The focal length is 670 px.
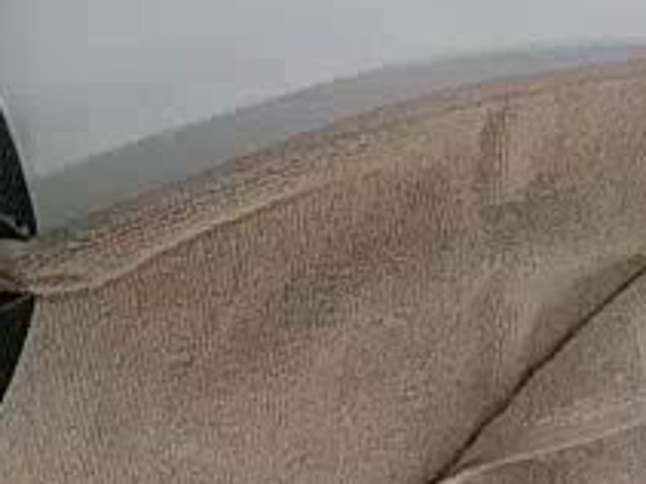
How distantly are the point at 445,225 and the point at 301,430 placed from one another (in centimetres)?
9.0

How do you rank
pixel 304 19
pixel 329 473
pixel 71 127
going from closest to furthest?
pixel 71 127, pixel 304 19, pixel 329 473

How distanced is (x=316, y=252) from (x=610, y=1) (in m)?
0.147

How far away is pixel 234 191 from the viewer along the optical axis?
0.672ft

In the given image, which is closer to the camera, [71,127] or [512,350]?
[71,127]

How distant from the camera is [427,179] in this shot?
24.0 centimetres

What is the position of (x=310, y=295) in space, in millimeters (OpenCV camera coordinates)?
(-5, 19, 231)

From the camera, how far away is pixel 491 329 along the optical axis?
0.261m

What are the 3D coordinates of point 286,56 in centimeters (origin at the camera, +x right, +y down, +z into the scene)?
(-1.2, -5.9, 21.4)

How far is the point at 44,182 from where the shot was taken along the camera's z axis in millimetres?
191

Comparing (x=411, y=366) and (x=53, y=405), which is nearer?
(x=53, y=405)

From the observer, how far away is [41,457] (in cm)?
20.0

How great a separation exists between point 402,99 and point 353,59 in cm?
2.3

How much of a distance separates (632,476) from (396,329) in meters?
0.132

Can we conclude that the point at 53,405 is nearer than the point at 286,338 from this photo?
Yes

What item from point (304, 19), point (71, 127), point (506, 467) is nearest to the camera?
point (71, 127)

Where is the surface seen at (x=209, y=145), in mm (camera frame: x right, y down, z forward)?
(-36, -30, 209)

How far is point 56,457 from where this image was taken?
20.2 centimetres

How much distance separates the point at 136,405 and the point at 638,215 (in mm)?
209

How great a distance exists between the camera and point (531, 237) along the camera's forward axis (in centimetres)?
26.1

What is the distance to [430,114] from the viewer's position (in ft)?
0.757

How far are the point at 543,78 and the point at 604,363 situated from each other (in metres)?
0.115

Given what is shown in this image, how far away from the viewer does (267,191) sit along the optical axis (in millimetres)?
210
